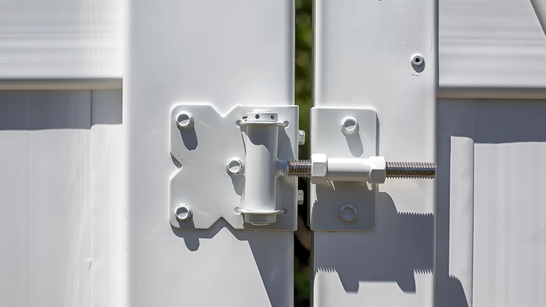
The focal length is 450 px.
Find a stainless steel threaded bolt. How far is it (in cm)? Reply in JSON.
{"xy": [390, 170], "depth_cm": 33.5}
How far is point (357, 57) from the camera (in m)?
0.35
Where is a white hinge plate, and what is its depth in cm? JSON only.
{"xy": [212, 171], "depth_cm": 34.9}
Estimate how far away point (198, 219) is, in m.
0.35
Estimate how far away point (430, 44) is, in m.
0.36
